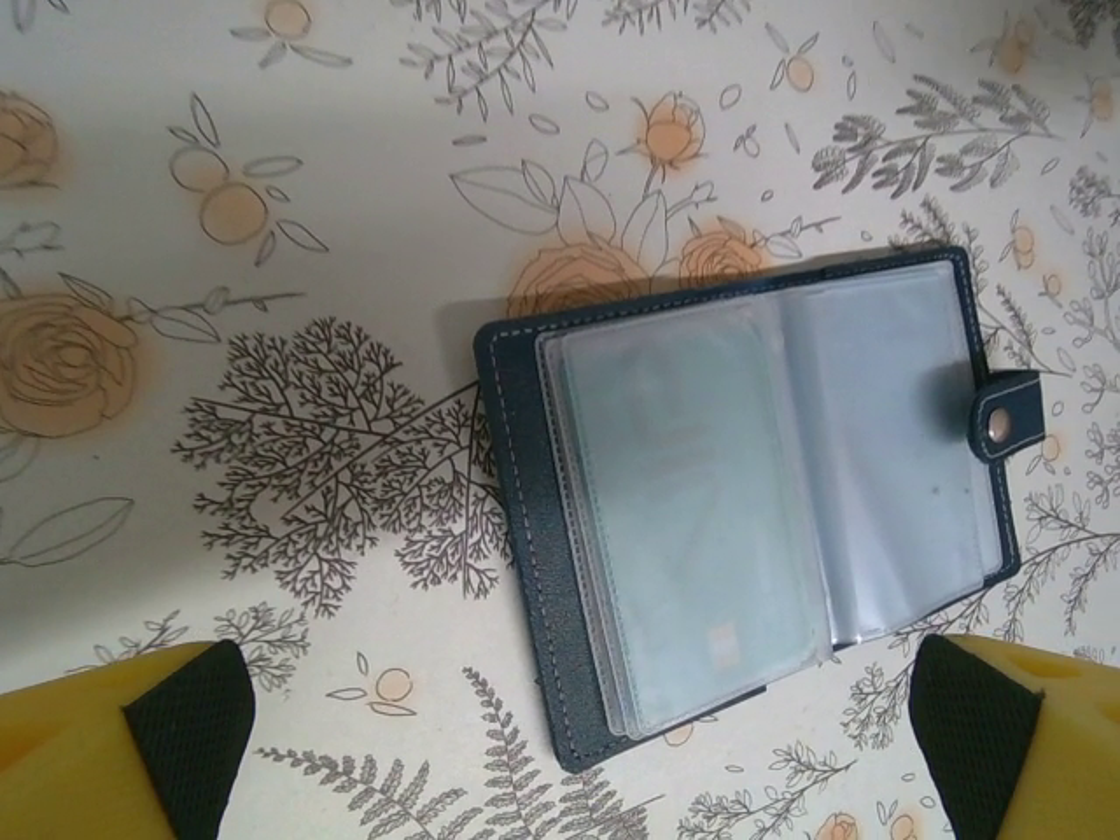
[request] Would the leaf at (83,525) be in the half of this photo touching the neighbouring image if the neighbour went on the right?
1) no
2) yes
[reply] 1
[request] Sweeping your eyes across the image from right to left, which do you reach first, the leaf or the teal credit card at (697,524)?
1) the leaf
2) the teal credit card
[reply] 2
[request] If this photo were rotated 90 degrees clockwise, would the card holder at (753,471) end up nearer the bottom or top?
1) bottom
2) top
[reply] 1
